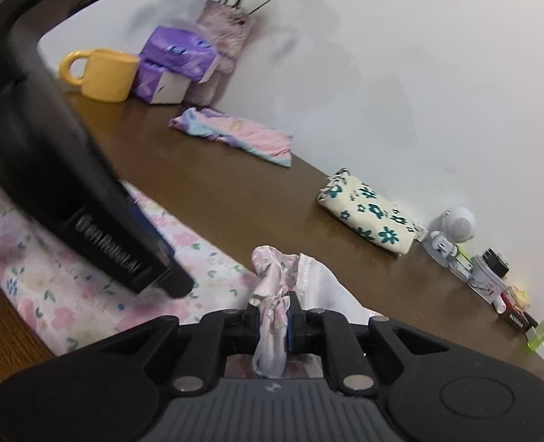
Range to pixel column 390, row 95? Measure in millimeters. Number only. 566
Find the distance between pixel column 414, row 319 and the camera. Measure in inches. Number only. 12.5
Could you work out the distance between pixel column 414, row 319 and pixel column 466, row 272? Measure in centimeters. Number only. 36.2
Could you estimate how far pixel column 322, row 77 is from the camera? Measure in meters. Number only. 0.600
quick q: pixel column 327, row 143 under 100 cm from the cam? Yes
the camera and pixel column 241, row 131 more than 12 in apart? Yes
